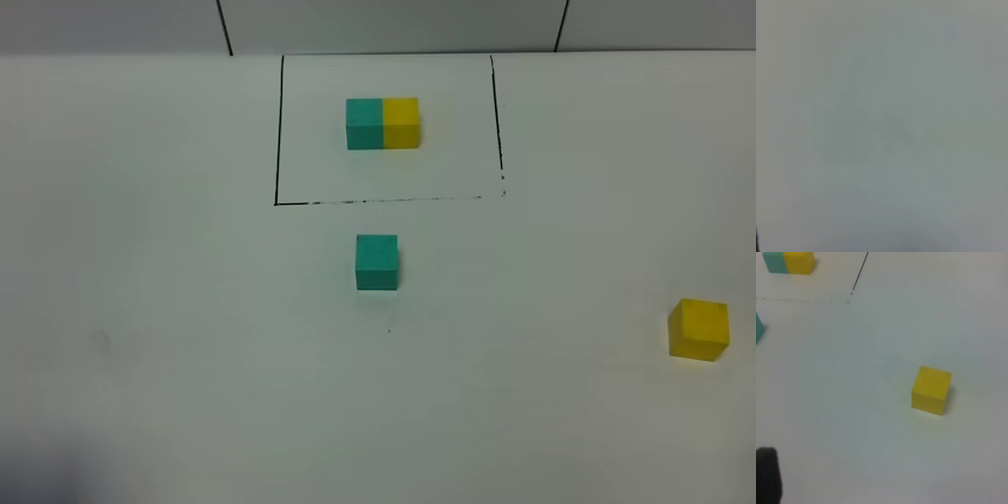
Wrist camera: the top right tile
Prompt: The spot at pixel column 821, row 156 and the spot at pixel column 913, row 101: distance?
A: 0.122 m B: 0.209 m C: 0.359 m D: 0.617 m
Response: A

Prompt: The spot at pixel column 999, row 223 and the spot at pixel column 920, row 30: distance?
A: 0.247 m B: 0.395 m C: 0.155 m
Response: A

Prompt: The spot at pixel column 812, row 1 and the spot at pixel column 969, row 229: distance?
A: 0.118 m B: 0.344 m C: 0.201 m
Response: B

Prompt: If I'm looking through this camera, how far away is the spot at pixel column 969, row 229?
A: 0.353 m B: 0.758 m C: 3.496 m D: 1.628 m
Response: A

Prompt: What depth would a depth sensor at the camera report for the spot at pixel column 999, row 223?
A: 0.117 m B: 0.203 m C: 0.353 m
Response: C

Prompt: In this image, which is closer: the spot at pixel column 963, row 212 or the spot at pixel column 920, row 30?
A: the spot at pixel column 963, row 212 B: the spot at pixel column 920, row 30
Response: A

